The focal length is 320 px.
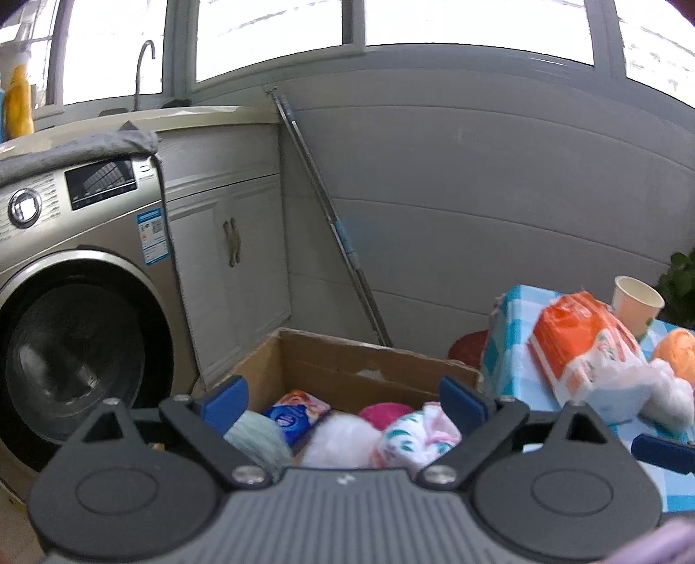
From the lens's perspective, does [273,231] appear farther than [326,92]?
Yes

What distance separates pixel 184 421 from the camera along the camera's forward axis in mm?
78

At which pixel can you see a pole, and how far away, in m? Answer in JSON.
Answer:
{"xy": [334, 226], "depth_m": 0.945}

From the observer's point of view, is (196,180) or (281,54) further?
(281,54)

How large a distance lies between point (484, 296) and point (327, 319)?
1.821 feet

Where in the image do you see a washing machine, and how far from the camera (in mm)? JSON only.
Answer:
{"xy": [78, 282], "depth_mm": 402}

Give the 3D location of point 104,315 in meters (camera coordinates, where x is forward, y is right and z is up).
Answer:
(0.491, -0.456, -0.021)

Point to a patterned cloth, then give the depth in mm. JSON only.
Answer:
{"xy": [416, 434], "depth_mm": 197}

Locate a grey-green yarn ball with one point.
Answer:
(256,434)

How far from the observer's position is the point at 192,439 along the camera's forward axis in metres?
0.07

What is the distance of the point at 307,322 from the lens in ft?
4.03

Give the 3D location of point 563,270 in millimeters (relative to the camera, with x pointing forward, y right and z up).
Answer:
(743, 591, 91)

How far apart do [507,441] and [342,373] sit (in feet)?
0.82

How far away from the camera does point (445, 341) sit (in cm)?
99.1

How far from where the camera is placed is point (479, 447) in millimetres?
70

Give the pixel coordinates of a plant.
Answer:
[680, 286]

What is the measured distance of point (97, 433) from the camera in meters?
0.07

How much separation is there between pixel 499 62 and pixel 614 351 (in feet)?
2.55

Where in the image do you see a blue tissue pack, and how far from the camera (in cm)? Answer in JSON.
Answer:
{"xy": [295, 416], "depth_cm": 30.1}

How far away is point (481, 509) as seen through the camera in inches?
1.87

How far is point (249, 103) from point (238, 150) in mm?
269

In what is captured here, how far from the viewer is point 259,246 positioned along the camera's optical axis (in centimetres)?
98.8

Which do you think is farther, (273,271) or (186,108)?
(273,271)
